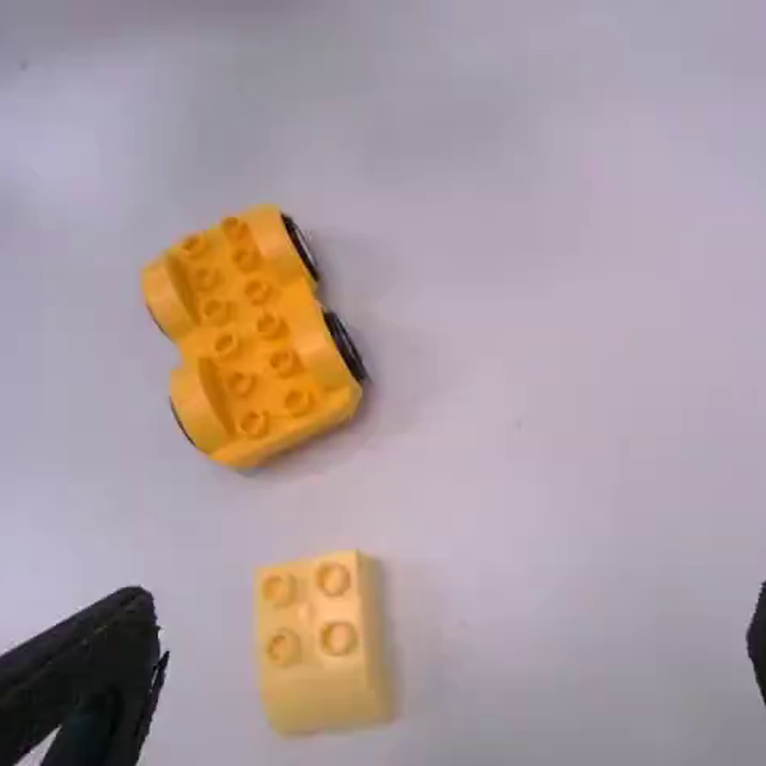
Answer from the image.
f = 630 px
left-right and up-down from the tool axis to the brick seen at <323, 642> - 36 mm to the left; 62 mm down
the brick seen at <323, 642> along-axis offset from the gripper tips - 51 mm
